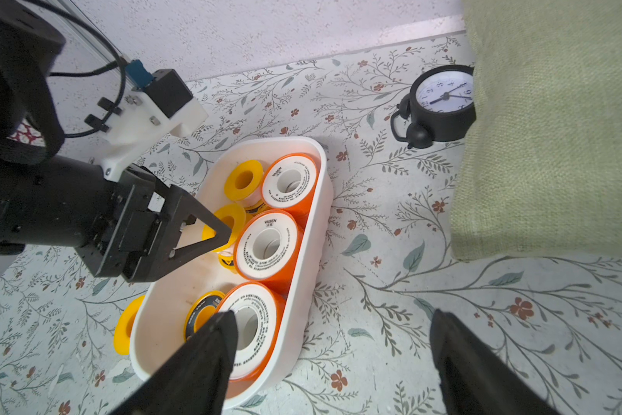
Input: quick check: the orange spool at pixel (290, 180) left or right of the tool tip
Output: It's left for the orange spool at pixel (290, 180).
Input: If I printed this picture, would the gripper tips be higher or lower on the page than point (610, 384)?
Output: In the picture, the gripper tips appear higher than point (610, 384).
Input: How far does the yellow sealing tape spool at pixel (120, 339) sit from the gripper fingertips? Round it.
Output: Roughly 33 centimeters.
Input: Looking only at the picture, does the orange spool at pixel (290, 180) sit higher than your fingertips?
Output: Yes.
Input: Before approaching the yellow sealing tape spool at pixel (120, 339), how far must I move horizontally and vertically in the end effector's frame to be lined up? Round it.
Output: Shift 24 centimeters to the left and 19 centimeters down.
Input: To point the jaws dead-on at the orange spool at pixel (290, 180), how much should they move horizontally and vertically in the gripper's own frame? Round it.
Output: The alignment correction needed for the orange spool at pixel (290, 180) in the end effector's frame is 5 centimeters to the left and 5 centimeters down.
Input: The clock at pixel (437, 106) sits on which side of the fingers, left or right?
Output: For the clock at pixel (437, 106), it's right.
